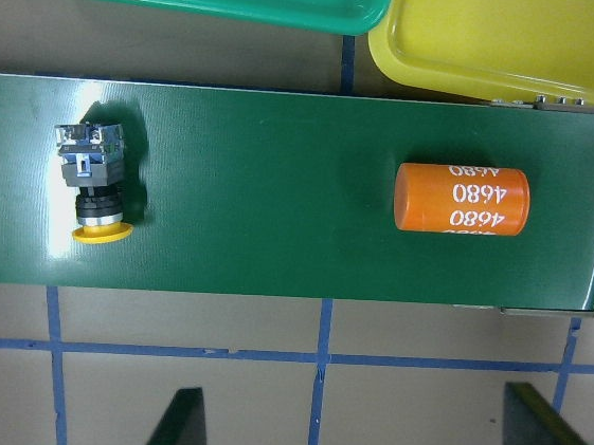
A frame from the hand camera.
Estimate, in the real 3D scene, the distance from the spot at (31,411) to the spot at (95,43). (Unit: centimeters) Approximately 34.7 centimetres.
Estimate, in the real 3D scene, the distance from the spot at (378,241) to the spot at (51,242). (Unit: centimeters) Approximately 23.7 centimetres.
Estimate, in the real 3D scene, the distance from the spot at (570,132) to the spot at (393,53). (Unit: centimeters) Approximately 13.9 centimetres.
